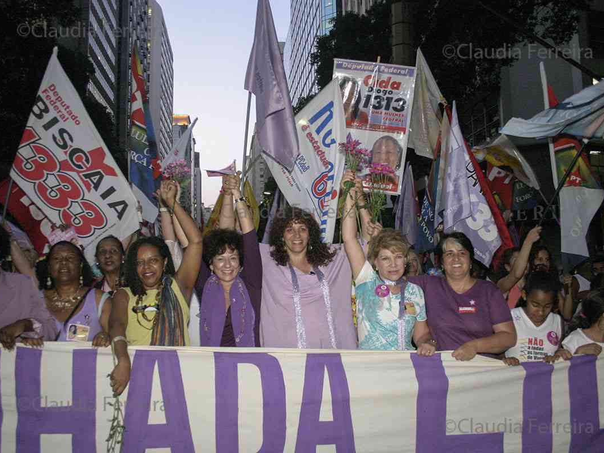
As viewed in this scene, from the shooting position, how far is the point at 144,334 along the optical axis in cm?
350

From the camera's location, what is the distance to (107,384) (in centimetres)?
339

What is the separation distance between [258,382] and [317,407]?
1.30 ft

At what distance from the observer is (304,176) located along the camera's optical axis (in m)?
5.99

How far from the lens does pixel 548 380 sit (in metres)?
3.59

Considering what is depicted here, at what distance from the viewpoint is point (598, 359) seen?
3.67 metres

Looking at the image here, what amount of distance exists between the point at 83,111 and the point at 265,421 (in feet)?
12.5

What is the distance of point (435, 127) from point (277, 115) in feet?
10.4

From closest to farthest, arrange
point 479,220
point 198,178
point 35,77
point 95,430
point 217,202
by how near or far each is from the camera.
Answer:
point 95,430 < point 479,220 < point 217,202 < point 35,77 < point 198,178

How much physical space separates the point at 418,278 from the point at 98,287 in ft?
8.13

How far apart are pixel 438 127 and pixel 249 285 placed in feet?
15.5

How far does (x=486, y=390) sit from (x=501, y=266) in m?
2.34

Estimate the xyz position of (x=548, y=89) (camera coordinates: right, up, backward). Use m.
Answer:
(3.37, 1.88, -7.58)

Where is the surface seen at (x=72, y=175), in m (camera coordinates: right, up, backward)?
(-2.22, 0.50, -5.39)

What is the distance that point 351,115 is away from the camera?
22.7ft

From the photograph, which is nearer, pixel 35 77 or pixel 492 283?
pixel 492 283

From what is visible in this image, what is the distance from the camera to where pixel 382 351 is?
3.45 meters

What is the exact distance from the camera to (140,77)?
24.4 feet

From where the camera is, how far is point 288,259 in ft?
12.7

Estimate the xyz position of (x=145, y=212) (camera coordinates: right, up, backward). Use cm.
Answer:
(-204, 19, -726)

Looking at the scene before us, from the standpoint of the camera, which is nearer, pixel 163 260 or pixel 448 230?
pixel 163 260

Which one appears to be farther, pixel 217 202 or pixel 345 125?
pixel 217 202

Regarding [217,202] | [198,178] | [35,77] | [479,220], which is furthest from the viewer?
[198,178]
